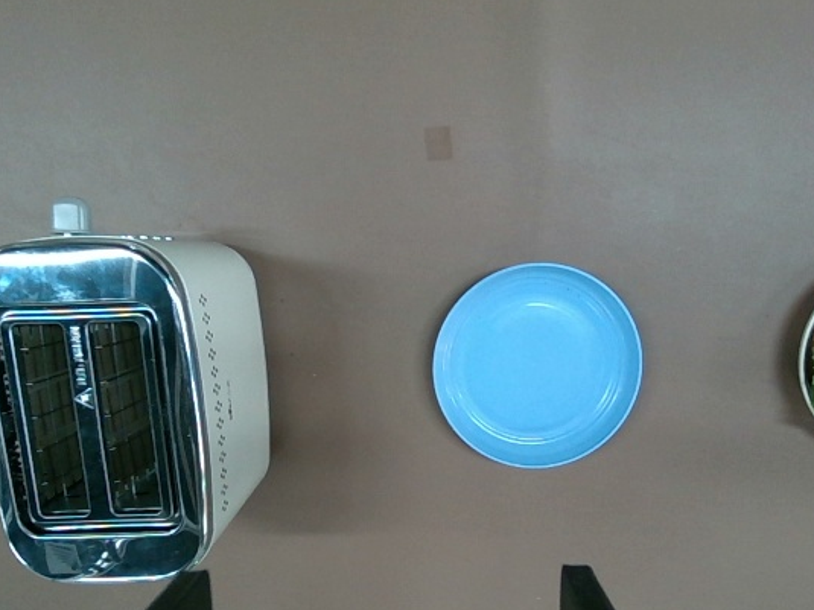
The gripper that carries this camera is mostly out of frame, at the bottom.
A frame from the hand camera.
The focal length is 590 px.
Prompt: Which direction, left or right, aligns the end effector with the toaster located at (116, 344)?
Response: I'd say left.

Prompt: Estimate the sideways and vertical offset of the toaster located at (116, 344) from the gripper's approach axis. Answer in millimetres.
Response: It's 210 millimetres left and 50 millimetres up.

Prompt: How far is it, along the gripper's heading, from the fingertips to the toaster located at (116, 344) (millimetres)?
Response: Roughly 255 millimetres ahead of the tips.

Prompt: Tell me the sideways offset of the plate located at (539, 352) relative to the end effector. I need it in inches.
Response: From here, 4.6 inches right.

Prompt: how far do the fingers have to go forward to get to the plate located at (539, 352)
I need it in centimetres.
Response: That'd be 41.1 centimetres.

